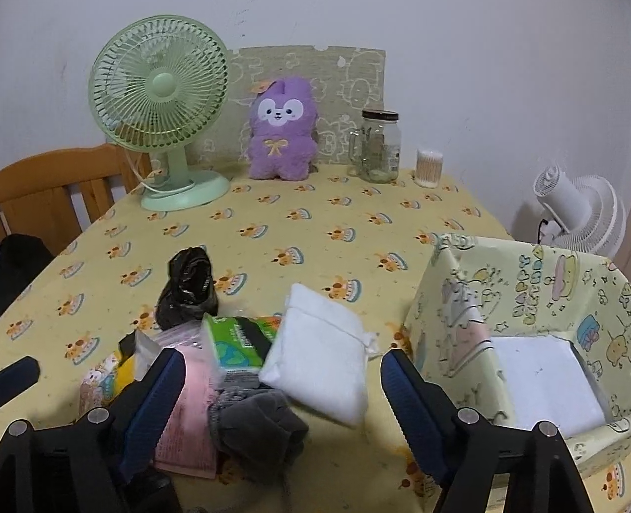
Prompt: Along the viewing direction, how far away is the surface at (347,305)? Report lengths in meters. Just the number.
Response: 0.285

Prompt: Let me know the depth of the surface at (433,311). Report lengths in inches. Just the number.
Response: 7.4

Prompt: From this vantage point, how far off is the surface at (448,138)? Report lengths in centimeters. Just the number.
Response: 65.6

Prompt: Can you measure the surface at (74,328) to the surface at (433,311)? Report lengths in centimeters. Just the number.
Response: 32.7

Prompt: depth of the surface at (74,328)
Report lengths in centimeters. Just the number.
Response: 23.5

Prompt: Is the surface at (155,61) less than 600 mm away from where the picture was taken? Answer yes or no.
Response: yes

